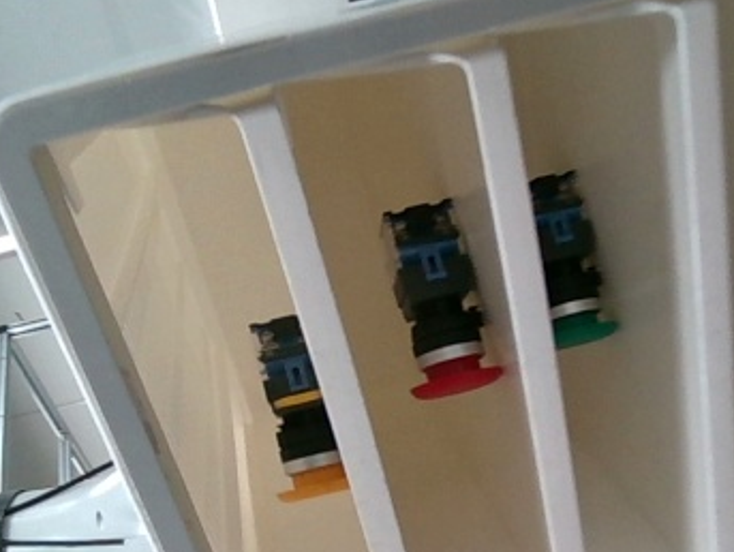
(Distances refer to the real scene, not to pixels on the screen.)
The distance separating pixel (56, 514) and pixel (255, 330) is roughly 462 mm.
Pixel (328, 351) lies at roughly 252 mm from the camera.
The distance between the lens and pixel (570, 225) is 379 mm.
Seen from the camera, pixel (294, 289) lies at a depth of 245 mm.
Of pixel (255, 330) and pixel (508, 371), the lower depth value goes to pixel (508, 371).
Of pixel (116, 399) and pixel (56, 514), the one in front from the camera's view is pixel (116, 399).
